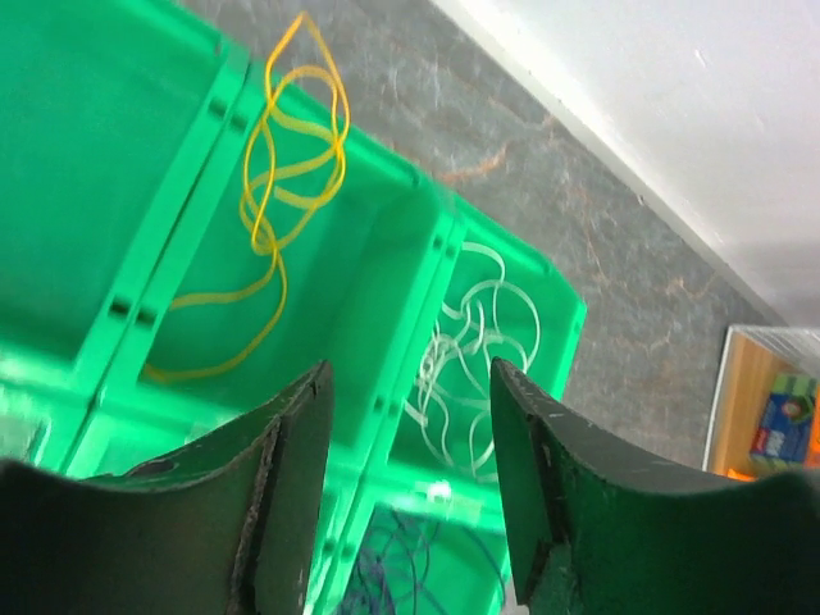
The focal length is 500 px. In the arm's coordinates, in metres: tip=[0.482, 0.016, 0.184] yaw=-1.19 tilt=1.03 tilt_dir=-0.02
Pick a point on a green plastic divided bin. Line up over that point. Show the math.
Green plastic divided bin: at (118, 89)
Going straight down, the gripper lands at: (254, 354)
Error right in the image ≈ -0.072 m
Error up in the image ≈ 0.135 m
Image right, in the arm's axes = (cos(yaw), sin(yaw)) = (cos(-1.19), sin(-1.19)) = (0.372, -0.928)
Image up, in the arm's axes = (-sin(yaw), cos(yaw)) = (0.928, 0.372)
Move = error right · image right + error up · image up = -0.072 · (0.372, -0.928) + 0.135 · (0.928, 0.372) = (0.098, 0.117) m
Goal = tip + move = (0.482, 0.016) + (0.098, 0.117) = (0.580, 0.133) m
Distance to move = √(0.098² + 0.117²) = 0.153 m
Lined up before the move (within 0.02 m)? 0.153 ≥ 0.02, so no
